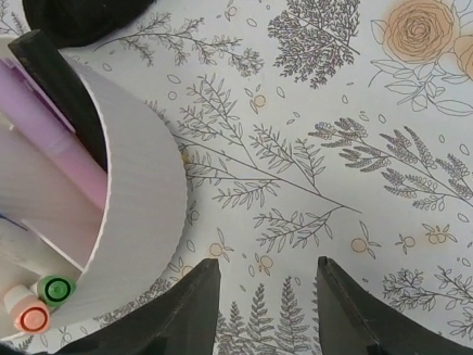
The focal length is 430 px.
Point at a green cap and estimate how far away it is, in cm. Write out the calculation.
Location: (55, 289)
Edge pixels: (44, 278), (65, 299)
Apparent size = √((65 − 44)² + (299 − 278)²) = 30 px
Actual size ≈ 1.1 cm
Distance from the camera = focal length × actual size / apparent size = 430 × 1.1 / 30 = 15.8 cm
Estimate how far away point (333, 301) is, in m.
0.109
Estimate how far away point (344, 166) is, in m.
0.248
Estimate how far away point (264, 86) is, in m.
0.265
